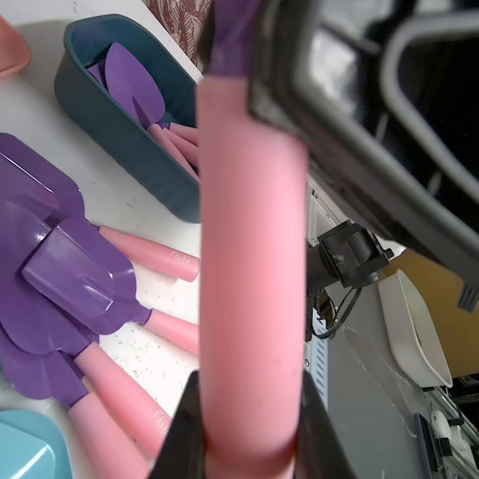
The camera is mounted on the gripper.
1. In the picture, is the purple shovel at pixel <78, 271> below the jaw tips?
No.
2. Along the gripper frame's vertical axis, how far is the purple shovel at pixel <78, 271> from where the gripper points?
The TCP, moving up or down in the tool frame to center on the purple shovel at pixel <78, 271>, needs to go 2.1 in down.
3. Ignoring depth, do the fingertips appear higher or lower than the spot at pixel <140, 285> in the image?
The fingertips are lower in the image.
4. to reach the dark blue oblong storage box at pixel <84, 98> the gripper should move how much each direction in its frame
To get to the dark blue oblong storage box: 6.3 in left, 2.0 in up and 9.5 in forward.
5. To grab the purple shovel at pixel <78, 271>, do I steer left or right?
From what I can see, left.
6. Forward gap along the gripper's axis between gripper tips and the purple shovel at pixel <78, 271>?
Approx. 4.9 in.
